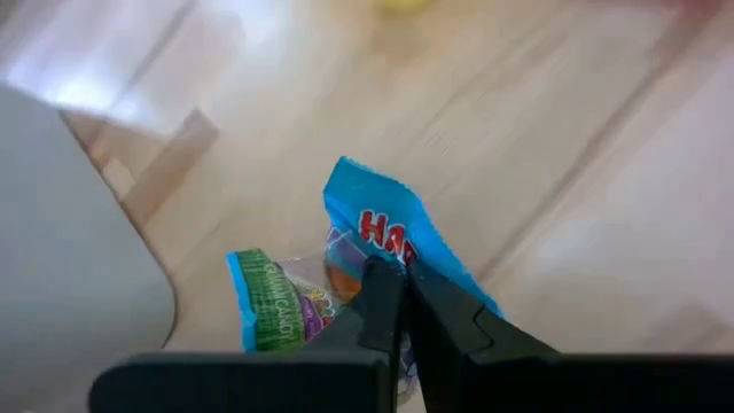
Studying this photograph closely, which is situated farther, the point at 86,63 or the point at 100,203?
the point at 86,63

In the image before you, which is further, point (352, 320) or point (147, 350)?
point (147, 350)

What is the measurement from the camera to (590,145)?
0.148m

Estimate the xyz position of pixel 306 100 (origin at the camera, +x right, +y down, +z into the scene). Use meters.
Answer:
(-0.031, -0.054, 0.182)

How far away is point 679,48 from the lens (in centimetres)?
14.4

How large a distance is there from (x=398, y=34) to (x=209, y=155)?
11.2 cm

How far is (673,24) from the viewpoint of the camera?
14.6cm

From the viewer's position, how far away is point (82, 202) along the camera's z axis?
187 mm

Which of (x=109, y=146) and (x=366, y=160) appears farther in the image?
(x=109, y=146)

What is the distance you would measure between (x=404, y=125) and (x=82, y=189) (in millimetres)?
168

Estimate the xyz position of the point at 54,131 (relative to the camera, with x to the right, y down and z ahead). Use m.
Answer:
(-0.177, -0.044, 0.206)

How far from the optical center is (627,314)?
13.8 cm

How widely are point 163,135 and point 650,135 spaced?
229mm

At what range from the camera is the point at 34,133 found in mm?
198

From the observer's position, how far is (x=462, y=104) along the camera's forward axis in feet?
0.533

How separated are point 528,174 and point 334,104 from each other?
0.093 metres

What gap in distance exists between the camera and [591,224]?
145 mm

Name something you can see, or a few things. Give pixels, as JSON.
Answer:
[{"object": "blue packet", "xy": [390, 234]}]
